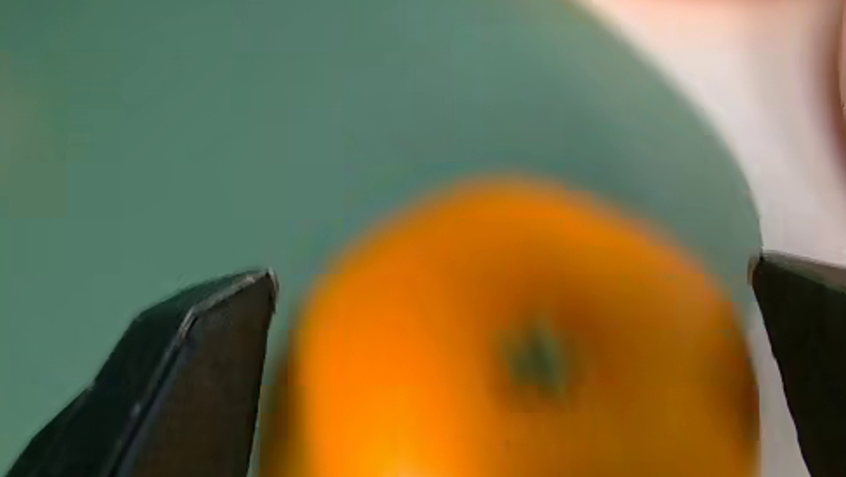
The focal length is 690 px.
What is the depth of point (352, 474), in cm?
8.5
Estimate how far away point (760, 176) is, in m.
0.187
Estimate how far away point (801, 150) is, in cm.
19.4
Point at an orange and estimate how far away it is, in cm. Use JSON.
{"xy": [510, 470], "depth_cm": 8.2}
